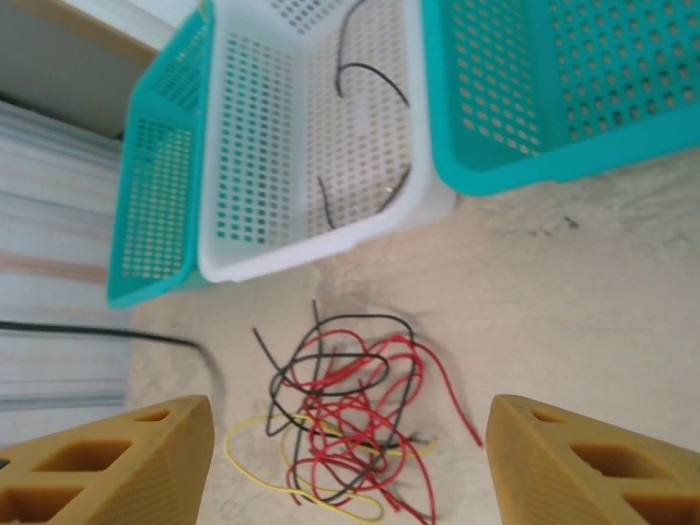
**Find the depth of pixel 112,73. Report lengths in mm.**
Depth: 744 mm.

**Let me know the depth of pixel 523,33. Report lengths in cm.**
About 31.8 cm.

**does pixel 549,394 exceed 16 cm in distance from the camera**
Yep

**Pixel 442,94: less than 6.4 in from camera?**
Nope

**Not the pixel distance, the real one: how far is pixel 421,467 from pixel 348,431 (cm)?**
It comes to 8.7 cm.

